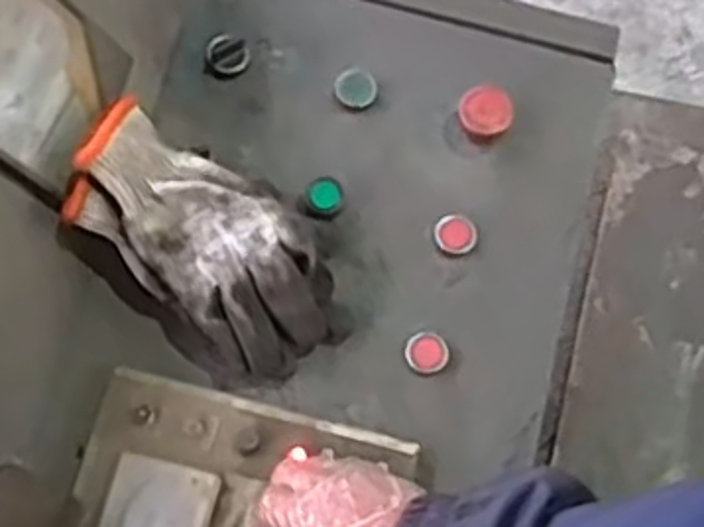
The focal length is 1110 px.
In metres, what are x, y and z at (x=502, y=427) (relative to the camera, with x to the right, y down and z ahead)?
(0.103, 0.113, 0.755)

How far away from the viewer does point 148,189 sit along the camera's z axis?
721mm

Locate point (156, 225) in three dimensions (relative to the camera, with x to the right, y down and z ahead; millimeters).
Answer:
(-126, -25, 725)

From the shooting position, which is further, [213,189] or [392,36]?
[392,36]

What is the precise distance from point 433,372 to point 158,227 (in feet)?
0.694

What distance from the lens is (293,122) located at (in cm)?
83.6

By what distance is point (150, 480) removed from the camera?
700mm

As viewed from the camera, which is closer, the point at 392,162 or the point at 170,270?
the point at 170,270

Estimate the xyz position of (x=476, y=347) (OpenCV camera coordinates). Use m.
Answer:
(0.088, 0.059, 0.780)

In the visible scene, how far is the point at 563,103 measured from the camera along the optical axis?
0.865m

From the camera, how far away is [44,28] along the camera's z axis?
72.0 centimetres

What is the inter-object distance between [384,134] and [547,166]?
0.126m

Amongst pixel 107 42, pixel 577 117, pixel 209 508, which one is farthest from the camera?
pixel 577 117

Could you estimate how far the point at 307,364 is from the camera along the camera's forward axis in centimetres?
76.7

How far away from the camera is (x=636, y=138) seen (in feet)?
5.652

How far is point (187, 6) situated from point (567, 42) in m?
0.294

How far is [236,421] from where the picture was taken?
724mm

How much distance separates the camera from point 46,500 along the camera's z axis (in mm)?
705

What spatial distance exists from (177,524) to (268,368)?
11.5cm

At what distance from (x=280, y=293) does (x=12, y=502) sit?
21.2cm

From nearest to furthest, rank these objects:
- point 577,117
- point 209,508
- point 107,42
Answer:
point 209,508
point 107,42
point 577,117

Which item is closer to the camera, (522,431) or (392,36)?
(522,431)

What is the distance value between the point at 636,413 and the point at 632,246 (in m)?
0.255
